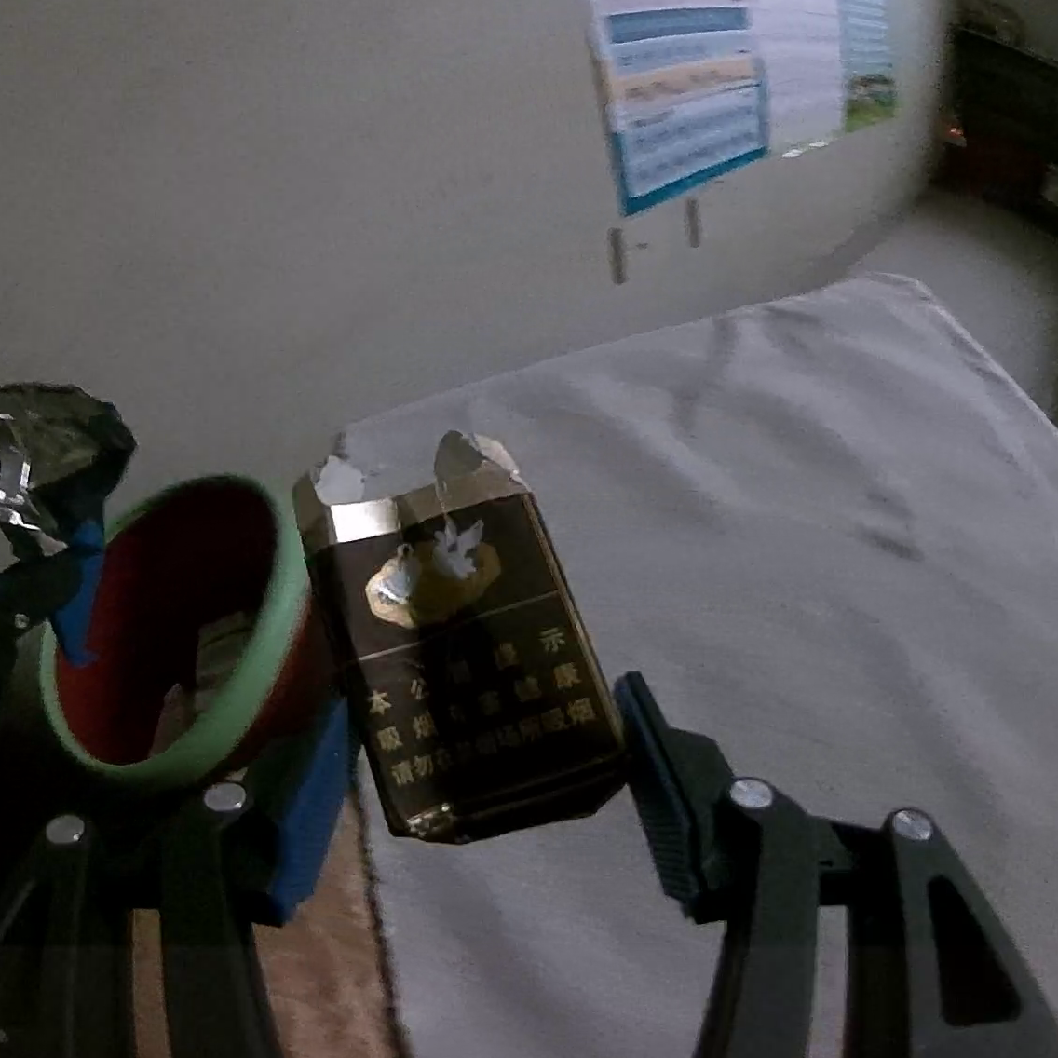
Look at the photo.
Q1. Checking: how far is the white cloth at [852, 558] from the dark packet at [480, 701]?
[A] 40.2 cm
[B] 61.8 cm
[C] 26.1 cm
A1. C

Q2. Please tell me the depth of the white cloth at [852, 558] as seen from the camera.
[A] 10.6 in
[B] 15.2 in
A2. A

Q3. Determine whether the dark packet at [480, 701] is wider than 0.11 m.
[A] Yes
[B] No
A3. B

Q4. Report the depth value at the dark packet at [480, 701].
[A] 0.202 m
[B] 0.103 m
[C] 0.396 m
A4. B

